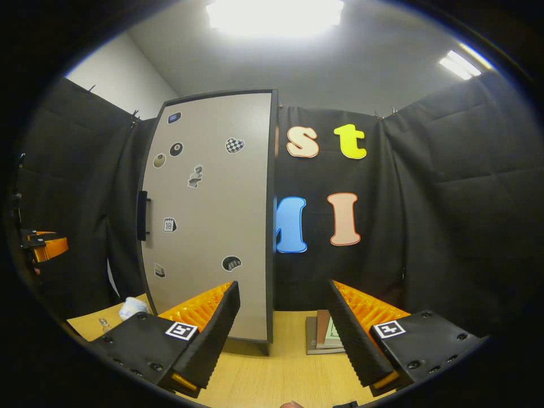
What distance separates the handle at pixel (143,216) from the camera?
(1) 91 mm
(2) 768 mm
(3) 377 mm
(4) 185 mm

(3) 377 mm

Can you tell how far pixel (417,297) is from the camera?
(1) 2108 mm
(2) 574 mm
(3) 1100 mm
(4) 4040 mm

(2) 574 mm

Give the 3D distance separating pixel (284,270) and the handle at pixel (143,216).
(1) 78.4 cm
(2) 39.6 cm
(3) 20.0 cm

(1) 78.4 cm

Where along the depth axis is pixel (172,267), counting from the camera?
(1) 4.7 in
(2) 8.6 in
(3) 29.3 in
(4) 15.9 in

(4) 15.9 in

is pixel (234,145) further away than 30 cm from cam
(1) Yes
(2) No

(1) Yes

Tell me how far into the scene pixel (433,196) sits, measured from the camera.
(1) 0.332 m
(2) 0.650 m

(2) 0.650 m

